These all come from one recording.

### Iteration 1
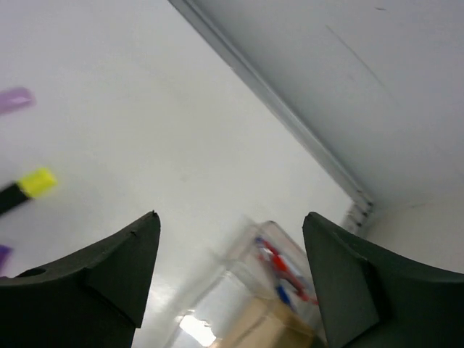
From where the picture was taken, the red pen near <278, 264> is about 45.1 cm away.

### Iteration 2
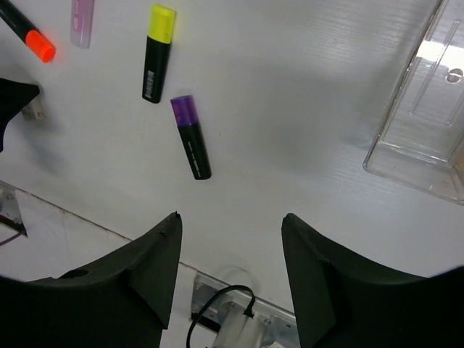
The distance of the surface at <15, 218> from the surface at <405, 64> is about 73.8 cm.

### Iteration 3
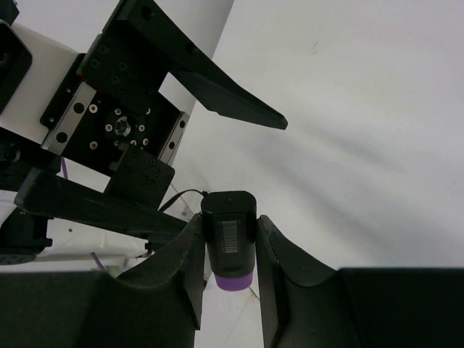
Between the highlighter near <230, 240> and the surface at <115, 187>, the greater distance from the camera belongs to the surface at <115, 187>.
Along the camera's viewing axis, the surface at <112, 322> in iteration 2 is 6.4 cm out.
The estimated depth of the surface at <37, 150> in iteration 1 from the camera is 35.8 cm.
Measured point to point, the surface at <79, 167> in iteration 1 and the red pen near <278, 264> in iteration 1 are 32.4 cm apart.
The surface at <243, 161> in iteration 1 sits 48.1 cm from the camera.
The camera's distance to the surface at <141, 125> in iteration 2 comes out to 38.1 cm.
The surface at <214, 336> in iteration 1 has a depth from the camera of 39.4 cm.
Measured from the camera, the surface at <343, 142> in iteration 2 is 29.2 cm away.
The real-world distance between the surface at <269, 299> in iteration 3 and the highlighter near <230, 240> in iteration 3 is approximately 5.2 cm.
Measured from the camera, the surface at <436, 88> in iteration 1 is 40.6 cm away.
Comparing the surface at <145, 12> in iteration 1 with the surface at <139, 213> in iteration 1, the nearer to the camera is the surface at <139, 213> in iteration 1.
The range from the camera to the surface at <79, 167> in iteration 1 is 37.4 cm.
